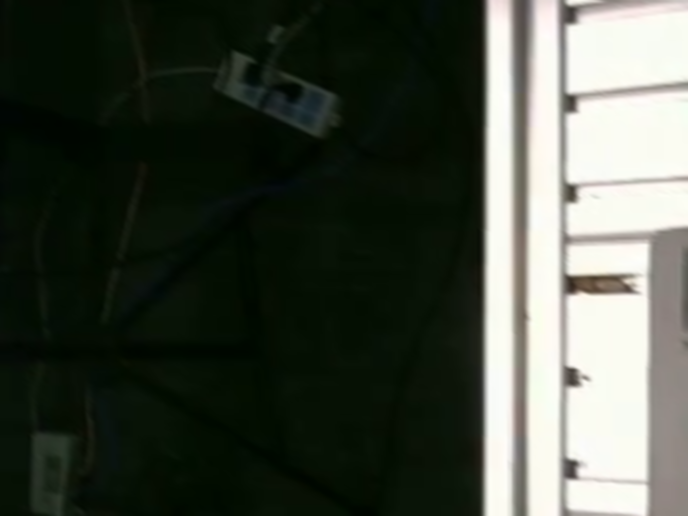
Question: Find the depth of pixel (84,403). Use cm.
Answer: 142.3 centimetres or so.

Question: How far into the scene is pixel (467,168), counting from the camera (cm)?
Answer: I'd say 116.0 centimetres.

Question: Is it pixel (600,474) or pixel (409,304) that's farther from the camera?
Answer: It would be pixel (409,304).

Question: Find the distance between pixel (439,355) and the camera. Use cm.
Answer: Somewhere near 116.2 centimetres.

